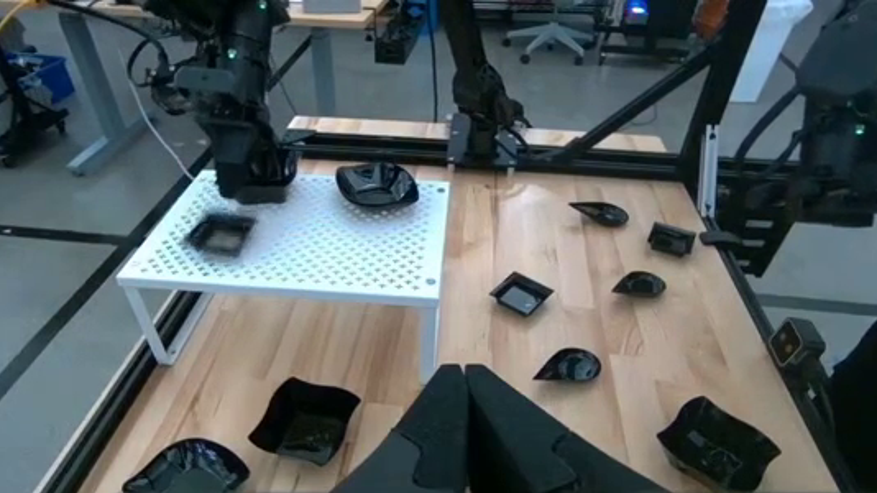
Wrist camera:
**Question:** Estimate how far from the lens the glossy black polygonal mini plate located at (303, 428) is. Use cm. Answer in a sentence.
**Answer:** The glossy black polygonal mini plate located at (303, 428) lies at roughly 52.9 cm from the camera.

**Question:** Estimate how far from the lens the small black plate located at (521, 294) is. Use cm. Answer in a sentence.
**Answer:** The small black plate located at (521, 294) lies at roughly 70.0 cm from the camera.

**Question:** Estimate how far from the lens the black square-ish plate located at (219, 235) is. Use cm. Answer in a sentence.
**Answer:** The black square-ish plate located at (219, 235) lies at roughly 54.8 cm from the camera.

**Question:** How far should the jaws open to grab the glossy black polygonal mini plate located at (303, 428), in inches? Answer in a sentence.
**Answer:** The glossy black polygonal mini plate located at (303, 428) has a width of 3.2 in.

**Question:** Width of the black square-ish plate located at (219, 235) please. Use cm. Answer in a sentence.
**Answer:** From the image, the width of the black square-ish plate located at (219, 235) is estimated at 5.7 cm.

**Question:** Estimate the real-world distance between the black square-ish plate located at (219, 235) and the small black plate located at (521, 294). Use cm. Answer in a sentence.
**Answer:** The estimated distance from the small black plate located at (521, 294) to the black square-ish plate located at (219, 235) is 37.8 cm.

